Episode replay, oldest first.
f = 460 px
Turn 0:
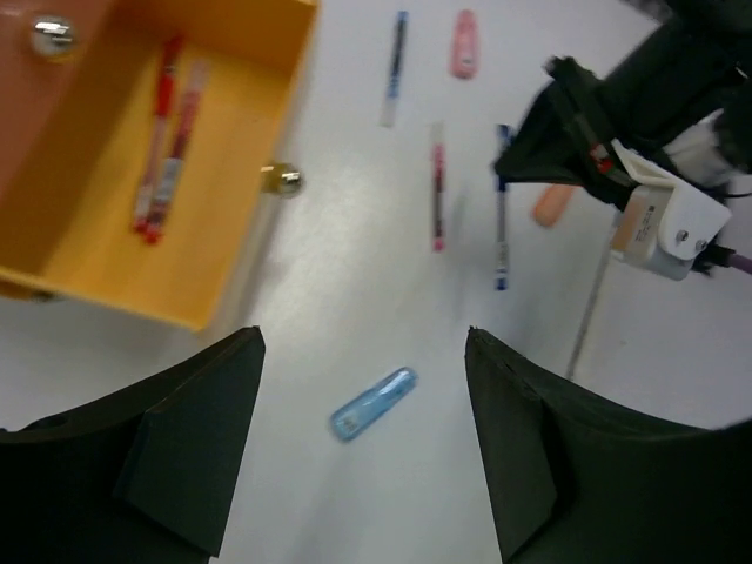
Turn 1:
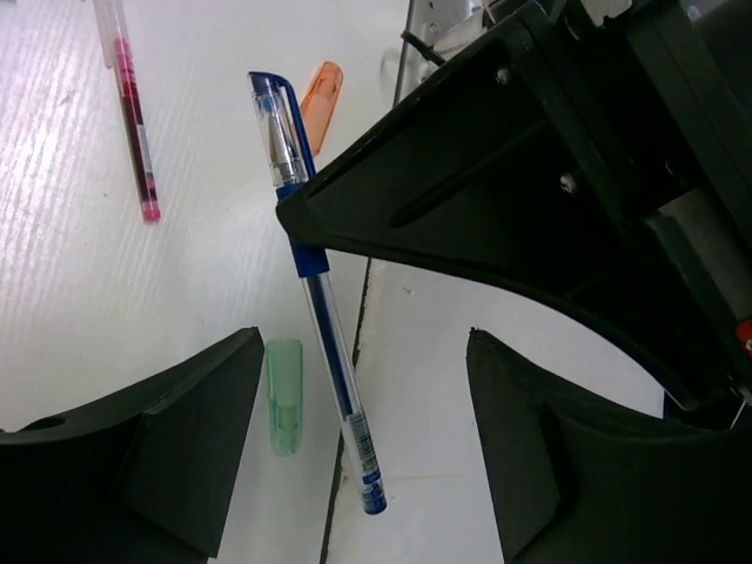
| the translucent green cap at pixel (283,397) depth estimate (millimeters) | 335 |
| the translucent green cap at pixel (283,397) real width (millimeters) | 26 |
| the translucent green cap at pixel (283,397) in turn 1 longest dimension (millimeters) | 86 |
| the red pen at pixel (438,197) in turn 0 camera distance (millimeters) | 469 |
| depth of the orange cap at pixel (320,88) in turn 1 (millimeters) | 367 |
